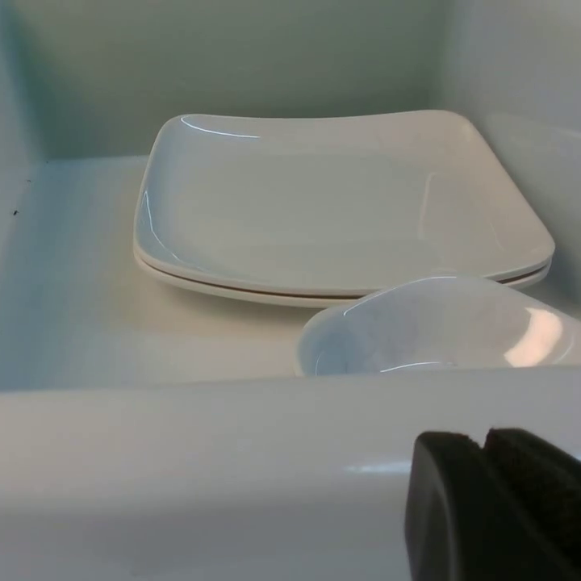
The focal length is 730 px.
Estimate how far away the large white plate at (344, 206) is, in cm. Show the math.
Real span ≈ 23.7 cm
Edges: (137, 208), (524, 200)
Span in pixels = √((524 − 137)² + (208 − 200)²) = 387 px
Distance = focal length × real span ÷ span in pixels = 730 × 23.7 ÷ 387 = 44.7 cm
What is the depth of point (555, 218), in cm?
43.0
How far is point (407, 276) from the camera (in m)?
0.415
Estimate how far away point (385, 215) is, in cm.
47.1
